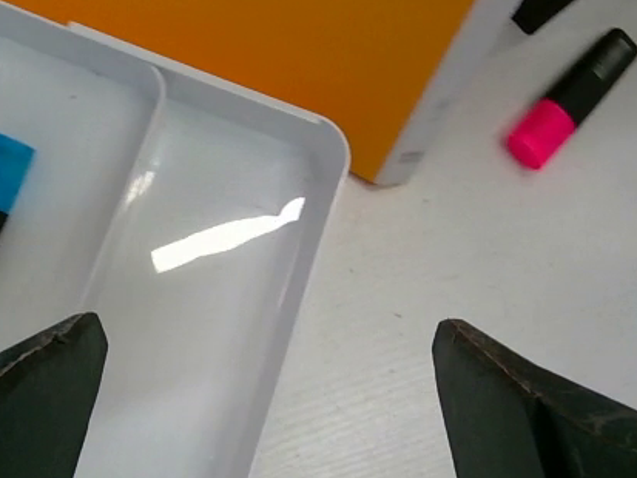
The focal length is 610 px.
What is the distance between the spot at (626, 372) and the spot at (258, 119), measured point to point? I need it in centimeters. A rough figure will do. -> 25 centimetres
closer one? the spot at (626, 372) / the spot at (54, 175) -> the spot at (54, 175)
Camera-to-spot at (258, 119) range? I need it in centimeters. A rough figure will do. -> 29 centimetres
What's the camera's distance to the spot at (313, 242)? I need it in centimeters. A rough figure will do. -> 28 centimetres
Could you estimate how far the spot at (161, 232) is from the camera? I need it in centimeters. A rough figure will do. -> 29 centimetres
